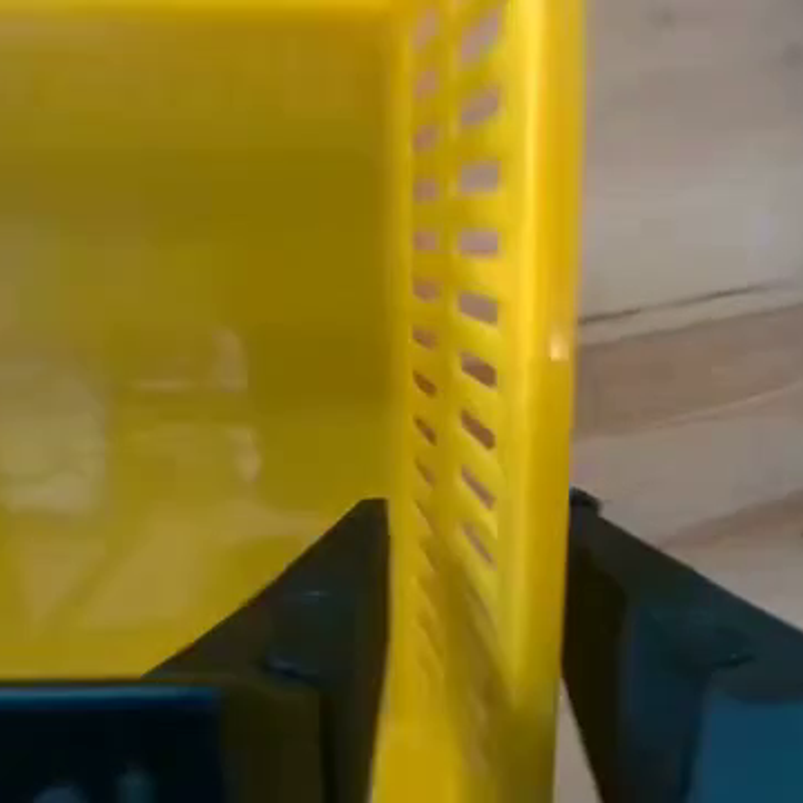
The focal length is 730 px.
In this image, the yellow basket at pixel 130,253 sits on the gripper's left.
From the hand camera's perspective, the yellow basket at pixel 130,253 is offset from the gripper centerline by 4 cm up.
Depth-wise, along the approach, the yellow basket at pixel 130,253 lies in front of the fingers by 2 cm.
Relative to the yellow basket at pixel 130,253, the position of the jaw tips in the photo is lower.
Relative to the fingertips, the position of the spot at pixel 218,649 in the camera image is lower.
